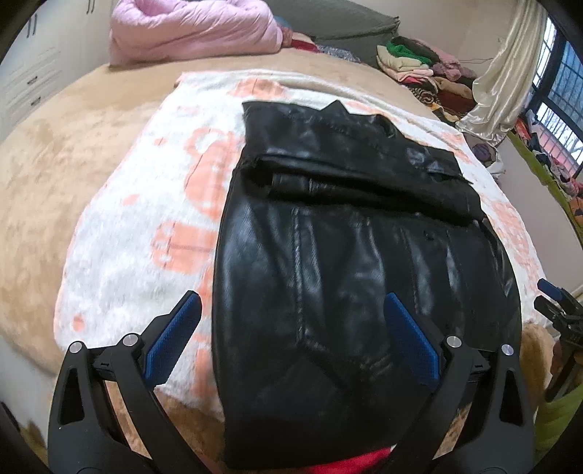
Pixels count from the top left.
What distance separates the spot at pixel 371,147 from the camera, in millimeters? 304
Figure out the depth difference between the spot at pixel 382,128 and the closer spot at pixel 160,346
Give it in millimeters. 346
How far is the spot at pixel 250,213 from me, looking through this camera, in millimeters? 197
Camera-to-spot at pixel 473,198 range, in millimeters? 288
closest to cam between the spot at pixel 223,151 and the spot at pixel 140,284? spot at pixel 140,284
